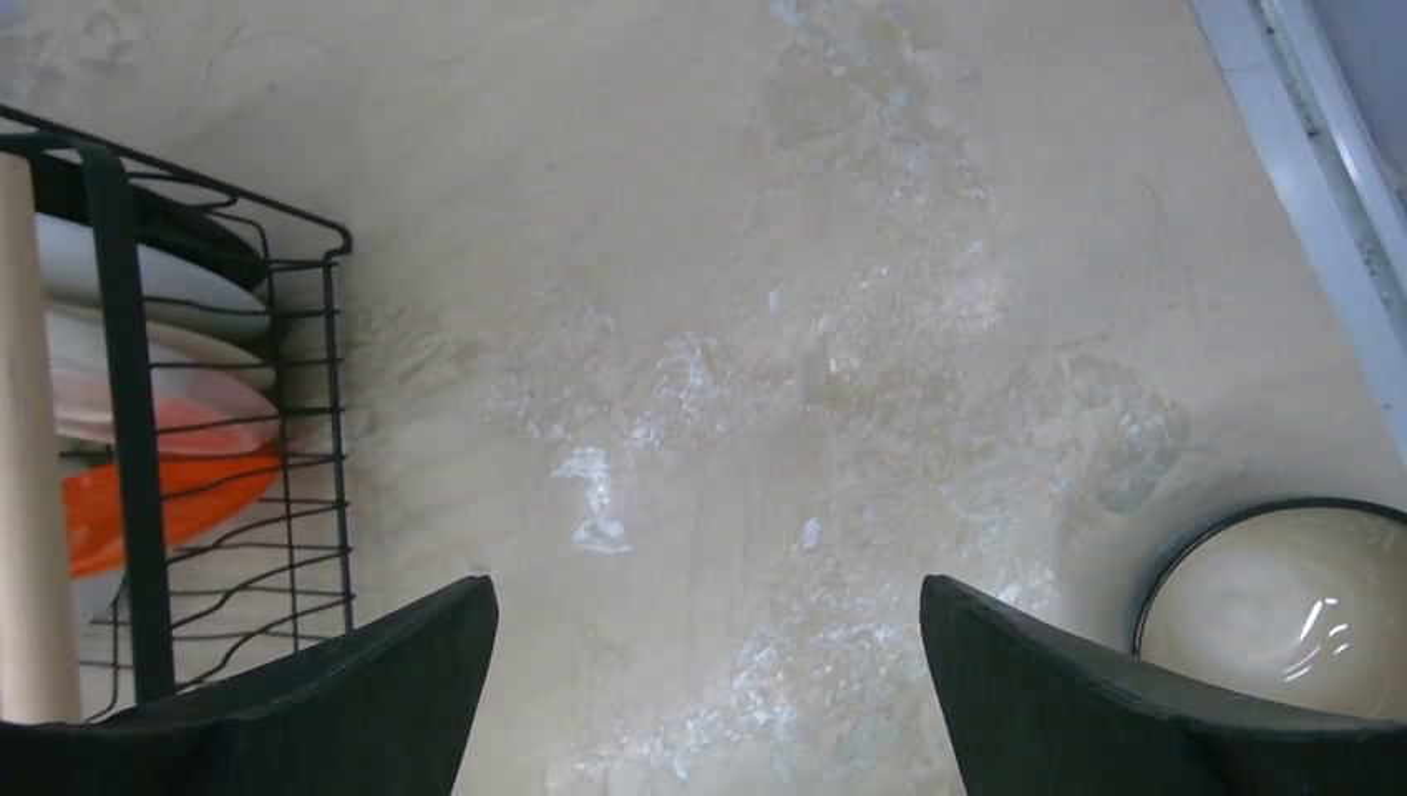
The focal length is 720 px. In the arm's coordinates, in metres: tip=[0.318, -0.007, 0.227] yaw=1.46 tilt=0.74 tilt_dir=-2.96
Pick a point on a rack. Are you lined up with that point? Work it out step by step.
Rack: at (236, 597)
Where the gripper would land if lowered straight down: (819, 463)
Gap right in the image ~ -0.363 m
Gap up in the image ~ -0.091 m
Image right, in the arm's axes = (cos(yaw), sin(yaw)) = (cos(1.46), sin(1.46)) = (0.111, 0.994)
Image up, in the arm's axes = (-sin(yaw), cos(yaw)) = (-0.994, 0.111)
Move = gap right * image right + gap up * image up = -0.363 * (0.111, 0.994) + (-0.091) * (-0.994, 0.111) = (0.050, -0.371) m
Goal = tip + move = (0.318, -0.007) + (0.050, -0.371) = (0.368, -0.378) m
Length of the move = sqrt(0.050**2 + (-0.371)**2) = 0.374 m
Lined up (within 0.02 m)? 0.374 >= 0.02, so no
